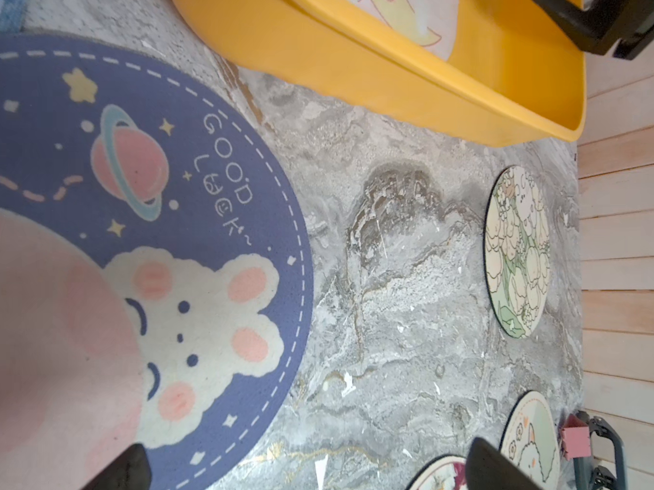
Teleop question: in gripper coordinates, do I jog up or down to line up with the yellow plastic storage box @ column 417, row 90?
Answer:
Up
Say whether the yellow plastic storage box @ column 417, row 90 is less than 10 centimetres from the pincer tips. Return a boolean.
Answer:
False
